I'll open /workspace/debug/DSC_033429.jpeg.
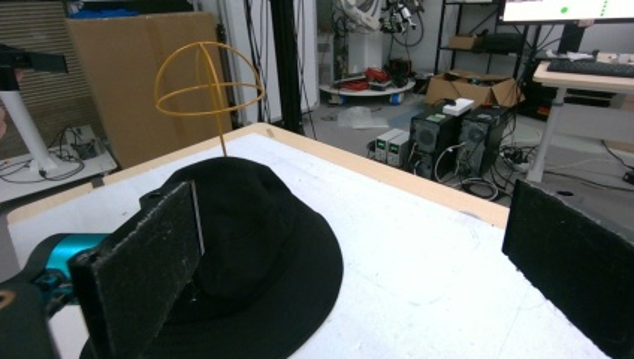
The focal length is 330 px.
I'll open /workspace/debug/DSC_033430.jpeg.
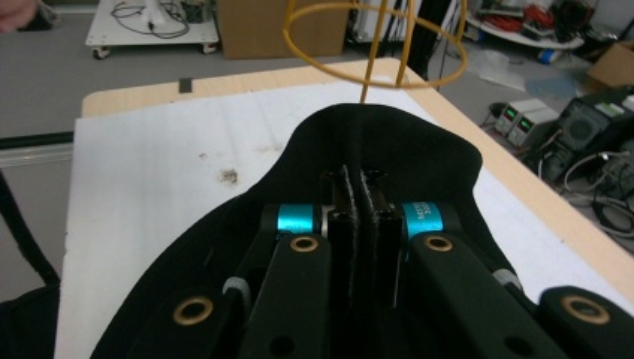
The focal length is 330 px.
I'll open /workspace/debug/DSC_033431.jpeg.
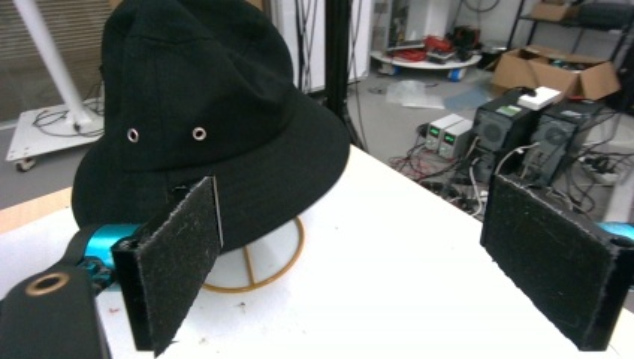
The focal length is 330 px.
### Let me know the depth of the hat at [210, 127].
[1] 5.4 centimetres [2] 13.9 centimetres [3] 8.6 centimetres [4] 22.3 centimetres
4

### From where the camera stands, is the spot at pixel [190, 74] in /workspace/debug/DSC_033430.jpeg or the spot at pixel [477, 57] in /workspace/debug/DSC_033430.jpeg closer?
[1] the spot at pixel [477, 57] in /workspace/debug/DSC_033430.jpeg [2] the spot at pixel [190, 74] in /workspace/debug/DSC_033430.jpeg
2

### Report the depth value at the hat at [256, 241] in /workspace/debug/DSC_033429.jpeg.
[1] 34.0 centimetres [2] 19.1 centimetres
1

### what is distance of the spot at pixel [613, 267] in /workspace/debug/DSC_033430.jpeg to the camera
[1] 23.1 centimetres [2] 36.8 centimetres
2

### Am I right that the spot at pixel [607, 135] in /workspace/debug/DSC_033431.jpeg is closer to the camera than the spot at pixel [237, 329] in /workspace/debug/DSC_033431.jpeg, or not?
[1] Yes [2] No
2

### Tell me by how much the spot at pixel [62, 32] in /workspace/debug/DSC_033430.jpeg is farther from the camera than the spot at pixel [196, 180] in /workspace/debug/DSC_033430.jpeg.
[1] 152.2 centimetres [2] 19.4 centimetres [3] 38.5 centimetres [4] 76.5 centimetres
1

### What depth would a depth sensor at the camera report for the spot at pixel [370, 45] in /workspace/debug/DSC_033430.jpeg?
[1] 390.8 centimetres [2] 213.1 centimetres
2

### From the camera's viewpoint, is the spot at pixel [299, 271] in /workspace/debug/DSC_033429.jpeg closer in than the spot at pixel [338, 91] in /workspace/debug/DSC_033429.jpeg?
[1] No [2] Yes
2

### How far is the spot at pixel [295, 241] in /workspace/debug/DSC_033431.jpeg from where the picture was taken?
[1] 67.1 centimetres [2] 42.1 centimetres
2

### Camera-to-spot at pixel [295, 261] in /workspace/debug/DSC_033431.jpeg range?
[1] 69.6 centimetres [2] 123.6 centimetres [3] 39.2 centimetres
3

